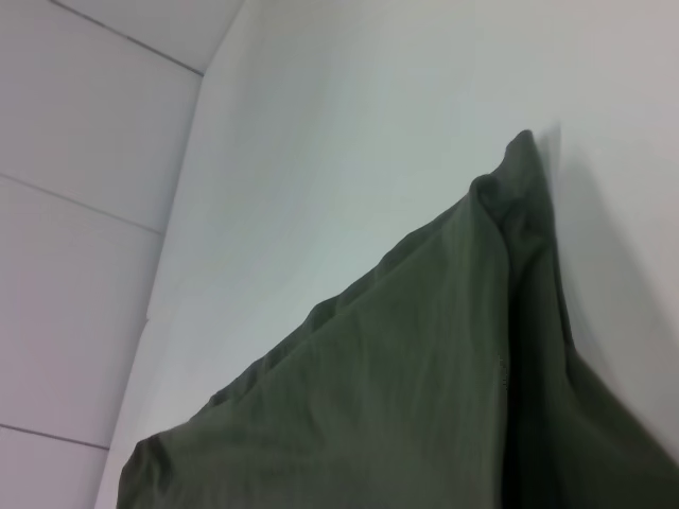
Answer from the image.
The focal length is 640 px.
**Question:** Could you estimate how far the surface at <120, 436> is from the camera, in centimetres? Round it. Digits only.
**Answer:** 96

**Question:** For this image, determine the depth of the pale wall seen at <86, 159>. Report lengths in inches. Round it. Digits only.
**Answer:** 47

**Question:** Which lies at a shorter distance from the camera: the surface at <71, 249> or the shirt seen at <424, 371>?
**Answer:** shirt seen at <424, 371>

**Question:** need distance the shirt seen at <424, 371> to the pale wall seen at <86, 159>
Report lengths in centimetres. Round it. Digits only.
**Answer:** 104

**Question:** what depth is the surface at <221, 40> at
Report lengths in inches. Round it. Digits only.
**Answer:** 52

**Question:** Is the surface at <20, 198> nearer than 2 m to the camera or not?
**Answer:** Yes.

